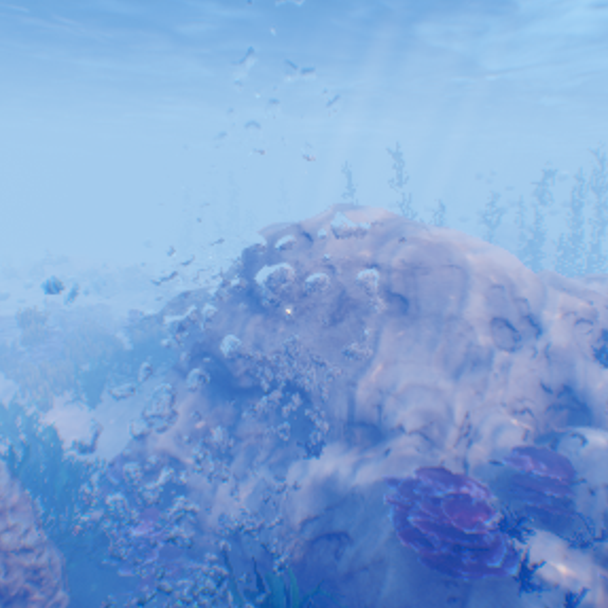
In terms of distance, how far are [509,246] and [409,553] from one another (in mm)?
34882

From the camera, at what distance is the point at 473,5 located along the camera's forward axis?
23352 millimetres

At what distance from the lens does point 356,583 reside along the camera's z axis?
9569 millimetres

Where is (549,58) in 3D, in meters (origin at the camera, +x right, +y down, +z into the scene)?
(11.72, -11.77, 31.66)

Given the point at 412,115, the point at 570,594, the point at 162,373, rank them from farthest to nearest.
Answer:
the point at 412,115
the point at 162,373
the point at 570,594

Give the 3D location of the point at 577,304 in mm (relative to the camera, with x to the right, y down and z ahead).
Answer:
(4899, -29, 12124)

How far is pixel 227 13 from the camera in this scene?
981 inches

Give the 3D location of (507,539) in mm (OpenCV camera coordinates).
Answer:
(2679, 3070, 9068)

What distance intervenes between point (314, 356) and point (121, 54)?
25.6 m

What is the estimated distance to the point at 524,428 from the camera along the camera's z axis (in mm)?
10930

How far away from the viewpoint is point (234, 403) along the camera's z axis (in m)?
13.0

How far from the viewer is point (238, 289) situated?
13269mm

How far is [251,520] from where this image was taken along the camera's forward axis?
37.5ft

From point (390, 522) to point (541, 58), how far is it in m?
28.5

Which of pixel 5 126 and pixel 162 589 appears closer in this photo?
pixel 162 589

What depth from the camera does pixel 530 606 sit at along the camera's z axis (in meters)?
8.27

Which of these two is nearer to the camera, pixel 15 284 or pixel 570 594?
pixel 570 594

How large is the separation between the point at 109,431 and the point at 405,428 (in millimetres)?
9294

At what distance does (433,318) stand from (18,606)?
25.1 ft

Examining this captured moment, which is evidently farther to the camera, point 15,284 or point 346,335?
point 15,284

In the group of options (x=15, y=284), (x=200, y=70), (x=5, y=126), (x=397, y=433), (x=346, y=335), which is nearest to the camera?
(x=397, y=433)

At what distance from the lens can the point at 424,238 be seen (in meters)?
12.5

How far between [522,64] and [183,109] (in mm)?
27327
